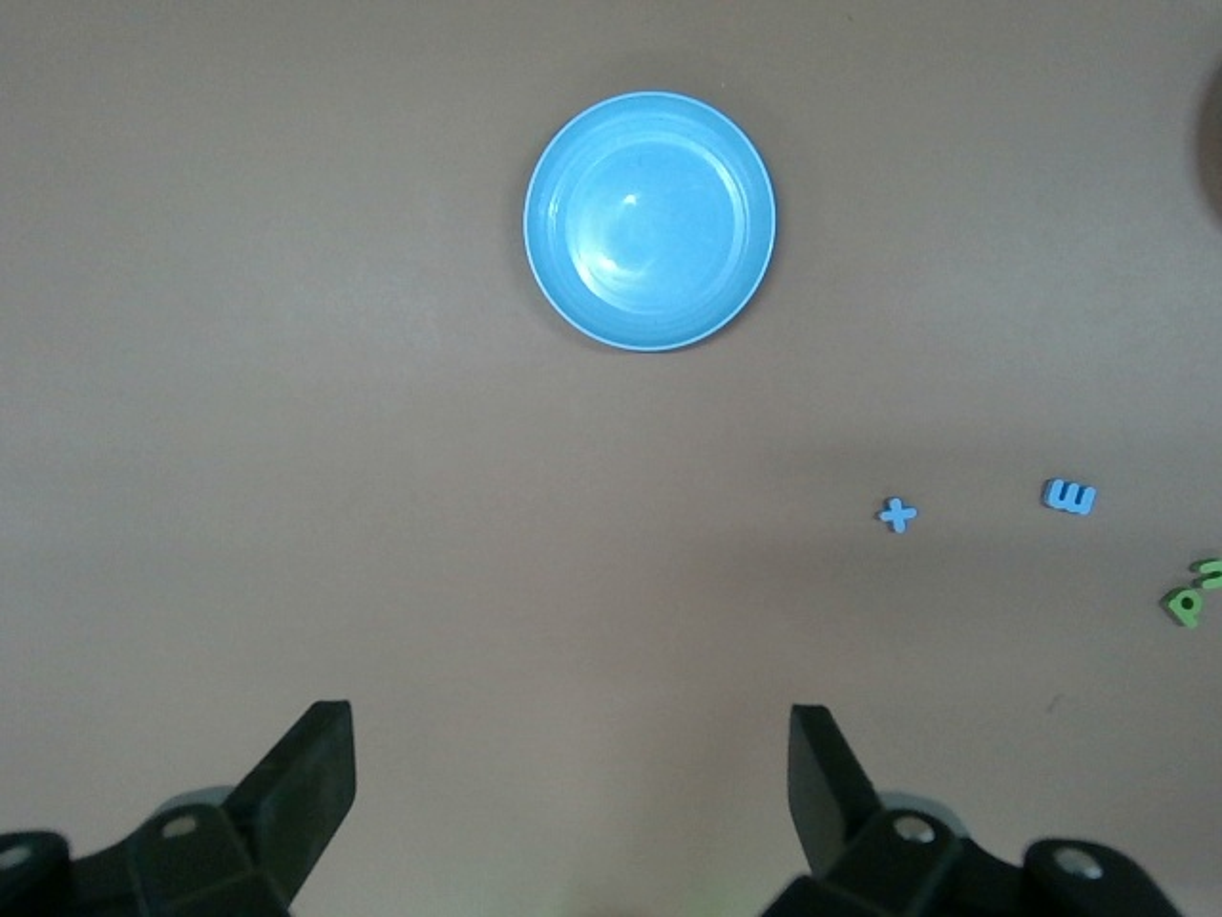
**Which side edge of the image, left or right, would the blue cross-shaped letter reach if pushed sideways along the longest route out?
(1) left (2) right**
1

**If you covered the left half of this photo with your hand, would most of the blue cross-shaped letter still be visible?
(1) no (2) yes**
2

